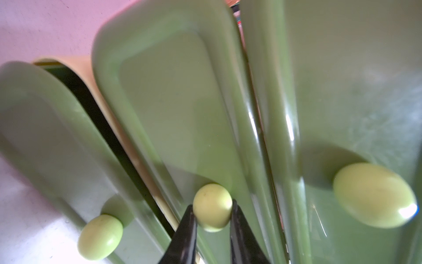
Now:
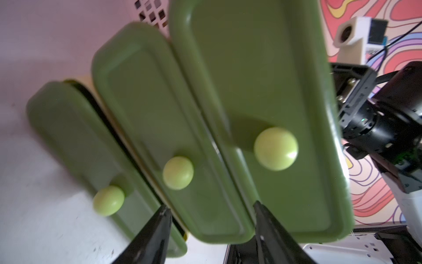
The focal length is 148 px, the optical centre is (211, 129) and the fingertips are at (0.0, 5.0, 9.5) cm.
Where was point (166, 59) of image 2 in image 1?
[227, 51]
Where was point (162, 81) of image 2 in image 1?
[211, 84]
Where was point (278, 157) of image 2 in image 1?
[384, 212]
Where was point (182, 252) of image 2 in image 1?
out of view
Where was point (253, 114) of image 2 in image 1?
[341, 141]
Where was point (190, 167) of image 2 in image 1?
[228, 200]
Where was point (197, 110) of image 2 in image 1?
[255, 128]
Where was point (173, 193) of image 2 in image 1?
[200, 232]
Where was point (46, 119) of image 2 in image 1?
[2, 121]
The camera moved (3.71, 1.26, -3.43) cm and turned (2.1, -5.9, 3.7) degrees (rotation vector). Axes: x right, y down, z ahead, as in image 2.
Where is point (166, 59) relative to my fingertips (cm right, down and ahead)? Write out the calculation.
Same point in image 1: (227, 51)
Lens distortion: small
With the camera's turn undone = (227, 51) rotated by (-2.1, 5.9, -3.7) degrees = (237, 55)
Shift in x = 237 − 166 = 71 px
Pixels from centre = 237 − 211 = 26 px
Depth = (focal length × move right − pixels from centre × move ahead) / shift = (148 × 3.71 − 26 × (-3.43)) / 71 = (549.08 − (-89.18)) / 71 = 638.26 / 71 = 9.0 cm
Right of the camera ≈ -2.8 cm
Down from the camera ≈ -4.0 cm
From the fingertips = (right, down, depth) − fingertips = (-2.8, -4.0, 9.0) − (0.0, 5.0, 9.5) = (-2.8, -9.0, -0.5) cm
Between the fingers? no
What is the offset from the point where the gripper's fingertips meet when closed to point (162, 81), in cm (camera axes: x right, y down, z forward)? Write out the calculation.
Same point in image 1: (211, 84)
Lens distortion: small
With the camera's turn undone = (211, 84) rotated by (-2.1, 5.9, -3.7) degrees = (223, 89)
Shift in x = 223 − 162 = 61 px
Pixels from centre = 223 − 211 = 12 px
Depth = (focal length × move right − pixels from centre × move ahead) / shift = (148 × 3.71 − 12 × (-3.43)) / 61 = (549.08 − (-41.16)) / 61 = 590.24 / 61 = 9.7 cm
Right of the camera ≈ -3.2 cm
Down from the camera ≈ -2.9 cm
From the fingertips = (right, down, depth) − fingertips = (-3.2, -2.9, 9.7) − (0.0, 5.0, 9.5) = (-3.2, -7.9, 0.2) cm
Between the fingers? no
